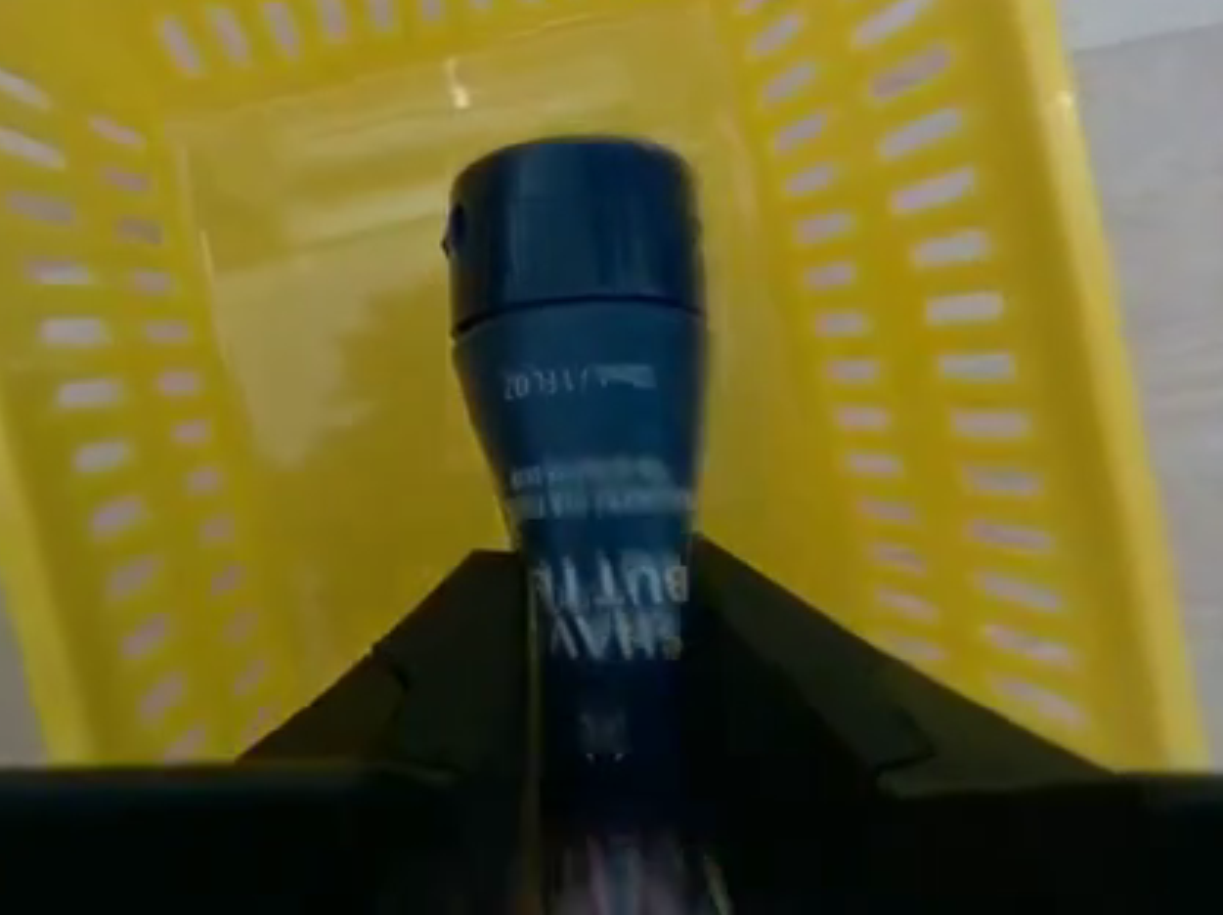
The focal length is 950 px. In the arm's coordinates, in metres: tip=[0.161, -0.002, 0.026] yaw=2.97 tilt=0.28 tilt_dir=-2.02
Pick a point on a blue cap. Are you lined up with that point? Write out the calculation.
Blue cap: pixel (573, 230)
Where the gripper would land: (588, 565)
Error right in the picture ≈ -0.005 m
Error up in the picture ≈ 0.036 m
Picture right, in the arm's axes = (cos(yaw), sin(yaw)) = (cos(2.97), sin(2.97)) = (-0.985, 0.171)
Picture up, in the arm's axes = (-sin(yaw), cos(yaw)) = (-0.171, -0.985)
Move = error right × picture right + error up × picture up = -0.005 × (-0.985, 0.171) + 0.036 × (-0.171, -0.985) = (-0.001, -0.036) m
Goal = tip + move = (0.161, -0.002) + (-0.001, -0.036) = (0.160, -0.038) m
Length of the move = √((-0.001)² + (-0.036)²) = 0.036 m
Lined up (within 0.02 m)? 0.036 ≥ 0.02, so no
